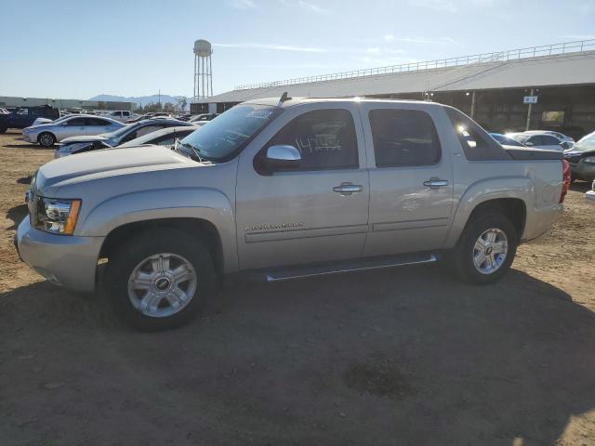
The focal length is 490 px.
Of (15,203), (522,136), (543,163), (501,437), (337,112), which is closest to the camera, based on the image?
(501,437)

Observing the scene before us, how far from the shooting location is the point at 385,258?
4785 mm

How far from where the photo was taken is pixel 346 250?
4531mm

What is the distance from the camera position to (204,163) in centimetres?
401

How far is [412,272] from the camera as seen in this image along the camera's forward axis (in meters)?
5.79

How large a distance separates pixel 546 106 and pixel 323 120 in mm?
46726

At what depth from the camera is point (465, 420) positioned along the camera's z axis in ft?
9.98

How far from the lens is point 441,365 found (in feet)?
12.1

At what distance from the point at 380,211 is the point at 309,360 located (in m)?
1.56

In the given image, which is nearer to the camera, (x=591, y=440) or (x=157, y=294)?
(x=591, y=440)

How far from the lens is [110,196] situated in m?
3.64

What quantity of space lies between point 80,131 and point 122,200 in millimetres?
20289

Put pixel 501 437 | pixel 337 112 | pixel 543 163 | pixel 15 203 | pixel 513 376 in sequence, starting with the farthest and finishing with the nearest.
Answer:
1. pixel 15 203
2. pixel 543 163
3. pixel 337 112
4. pixel 513 376
5. pixel 501 437

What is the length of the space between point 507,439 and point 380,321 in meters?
1.64

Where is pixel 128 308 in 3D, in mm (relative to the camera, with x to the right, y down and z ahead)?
(-1308, 659, 3820)

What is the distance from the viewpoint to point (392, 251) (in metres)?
4.79

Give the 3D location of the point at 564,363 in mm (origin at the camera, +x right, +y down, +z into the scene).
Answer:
(2061, 1086, 3801)

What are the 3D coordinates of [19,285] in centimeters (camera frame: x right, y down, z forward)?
(-270, 61, 479)

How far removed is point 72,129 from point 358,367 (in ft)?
72.3

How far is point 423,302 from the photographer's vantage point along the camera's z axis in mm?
4879

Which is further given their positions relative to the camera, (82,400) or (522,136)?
(522,136)

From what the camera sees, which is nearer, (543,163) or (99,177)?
(99,177)

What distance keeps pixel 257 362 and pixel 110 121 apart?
63.5ft
